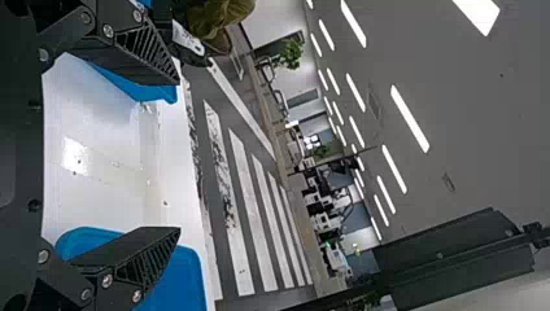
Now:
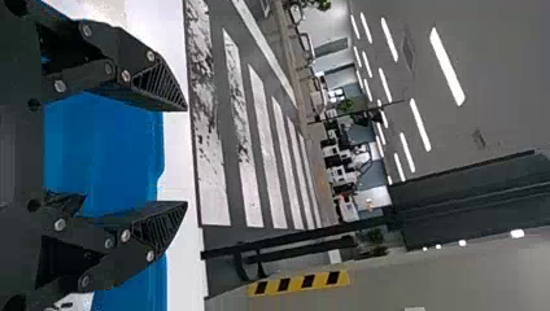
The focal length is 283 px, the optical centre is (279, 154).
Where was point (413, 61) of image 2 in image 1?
[379, 111]
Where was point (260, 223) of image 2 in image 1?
[251, 290]
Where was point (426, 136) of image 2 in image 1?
[401, 179]
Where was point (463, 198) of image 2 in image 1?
[441, 260]
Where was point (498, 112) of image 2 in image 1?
[460, 158]
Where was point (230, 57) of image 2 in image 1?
[211, 126]
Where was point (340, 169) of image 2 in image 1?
[323, 215]
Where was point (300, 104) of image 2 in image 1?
[279, 157]
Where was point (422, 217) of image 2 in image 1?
[407, 280]
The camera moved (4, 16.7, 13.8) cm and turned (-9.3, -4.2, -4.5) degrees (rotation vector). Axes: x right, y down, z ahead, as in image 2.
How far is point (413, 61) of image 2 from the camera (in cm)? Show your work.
Same point in image 1: (379, 111)
Lens distortion: small
Corrected for the turn = (379, 111) rotated by (9.3, 4.2, 4.5) degrees = (413, 70)
Shift in y = 70 − 61 = 9 px, too small to triangulate
Depth by eye ≈ 548.6 cm
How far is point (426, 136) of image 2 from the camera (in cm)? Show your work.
Same point in image 1: (401, 179)
Lens distortion: small
Corrected for the turn = (401, 179) rotated by (9.3, 4.2, 4.5) degrees = (425, 144)
Shift in y = 144 − 136 = 8 px, too small to triangulate
Depth by eye ≈ 590.6 cm
